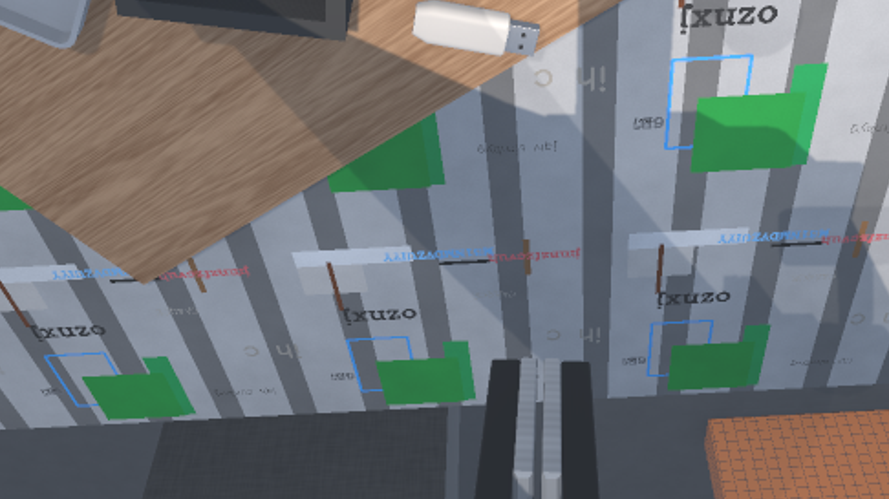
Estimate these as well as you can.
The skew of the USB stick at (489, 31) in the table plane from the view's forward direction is 83°.
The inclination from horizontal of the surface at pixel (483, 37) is 0°.
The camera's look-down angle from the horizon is 46°.
